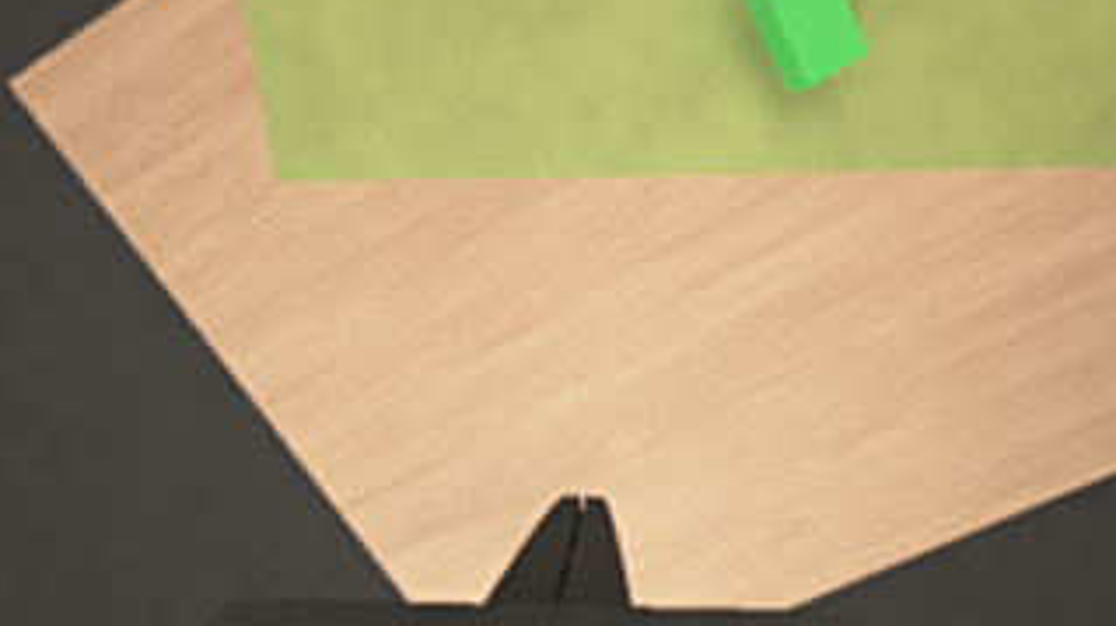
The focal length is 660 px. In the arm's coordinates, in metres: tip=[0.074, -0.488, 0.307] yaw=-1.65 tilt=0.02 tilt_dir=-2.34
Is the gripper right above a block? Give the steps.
Block: pixel (799, 8)
Spot straight below the gripper: (607, 276)
Error right in the picture ≈ 0.091 m
Error up in the picture ≈ 0.136 m
Picture right, in the arm's axes = (cos(yaw), sin(yaw)) = (cos(-1.65), sin(-1.65)) = (-0.079, -0.997)
Picture up, in the arm's axes = (-sin(yaw), cos(yaw)) = (0.997, -0.079)
Move = error right · picture right + error up · picture up = 0.091 · (-0.079, -0.997) + 0.136 · (0.997, -0.079) = (0.128, -0.101) m
Target = tip + move = (0.074, -0.488) + (0.128, -0.101) = (0.202, -0.589) m
Length of the move = √(0.128² + (-0.101)²) = 0.163 m
Lined up (within 0.02 m)? 0.163 ≥ 0.02, so no
